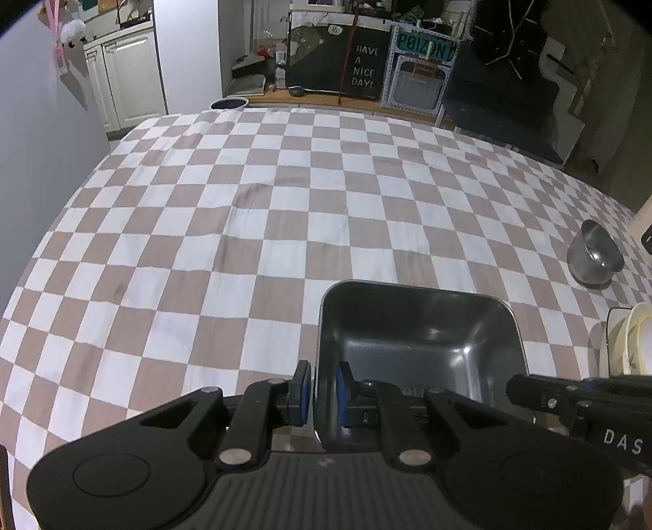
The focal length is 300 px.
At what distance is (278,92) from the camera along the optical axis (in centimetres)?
166.3

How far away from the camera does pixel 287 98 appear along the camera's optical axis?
5.364ft

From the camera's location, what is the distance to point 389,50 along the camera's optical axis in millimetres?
1338

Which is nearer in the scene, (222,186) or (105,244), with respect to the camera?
(105,244)

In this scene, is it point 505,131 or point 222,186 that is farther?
point 505,131

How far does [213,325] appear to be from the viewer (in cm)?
21.7

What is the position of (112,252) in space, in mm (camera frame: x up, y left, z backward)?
(45, 209, -245)

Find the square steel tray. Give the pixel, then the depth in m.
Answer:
(420, 338), 0.213 m

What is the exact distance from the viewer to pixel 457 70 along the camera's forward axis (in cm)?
130.2

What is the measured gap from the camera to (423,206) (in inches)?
12.43

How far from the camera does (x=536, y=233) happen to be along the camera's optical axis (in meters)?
0.319

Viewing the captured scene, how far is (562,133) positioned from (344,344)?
2.471 meters

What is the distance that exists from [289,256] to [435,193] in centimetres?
20.0

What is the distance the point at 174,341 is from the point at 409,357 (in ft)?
0.565

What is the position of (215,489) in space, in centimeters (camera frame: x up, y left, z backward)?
(-3.8, 2.2, -4.9)

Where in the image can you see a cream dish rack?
[624, 347]

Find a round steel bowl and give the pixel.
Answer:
[595, 255]

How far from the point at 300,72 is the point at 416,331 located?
199.0cm

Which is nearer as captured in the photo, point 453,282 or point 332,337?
point 332,337

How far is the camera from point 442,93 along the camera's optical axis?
1.501 metres
